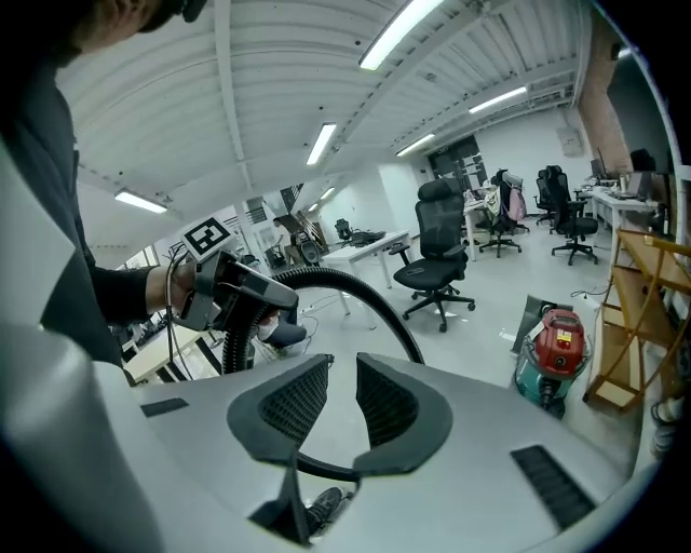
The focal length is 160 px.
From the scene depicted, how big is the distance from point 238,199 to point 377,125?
3674 mm

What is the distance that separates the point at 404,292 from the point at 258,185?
4.12 meters

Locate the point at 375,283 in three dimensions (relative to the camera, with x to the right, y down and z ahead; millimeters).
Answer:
(539, 152, 2626)

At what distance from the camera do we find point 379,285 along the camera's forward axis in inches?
98.38

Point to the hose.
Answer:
(356, 284)

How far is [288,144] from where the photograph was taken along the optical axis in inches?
99.06

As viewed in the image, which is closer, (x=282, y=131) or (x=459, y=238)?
(x=459, y=238)

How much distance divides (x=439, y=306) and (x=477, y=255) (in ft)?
5.47

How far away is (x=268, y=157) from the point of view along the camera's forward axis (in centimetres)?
260.6

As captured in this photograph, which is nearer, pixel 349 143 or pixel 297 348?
pixel 297 348

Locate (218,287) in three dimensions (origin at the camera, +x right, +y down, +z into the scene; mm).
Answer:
(-173, 19, 197)

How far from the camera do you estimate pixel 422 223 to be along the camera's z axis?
1.49 meters

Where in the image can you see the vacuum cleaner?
(553, 345)

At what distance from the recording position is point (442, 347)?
3.434ft

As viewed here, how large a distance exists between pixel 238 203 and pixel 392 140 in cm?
436.1

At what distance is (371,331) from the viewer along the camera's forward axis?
1.55 metres

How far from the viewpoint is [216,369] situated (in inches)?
42.63

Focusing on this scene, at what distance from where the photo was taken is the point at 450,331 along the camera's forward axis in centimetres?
115.1

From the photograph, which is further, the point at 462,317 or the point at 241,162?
the point at 241,162
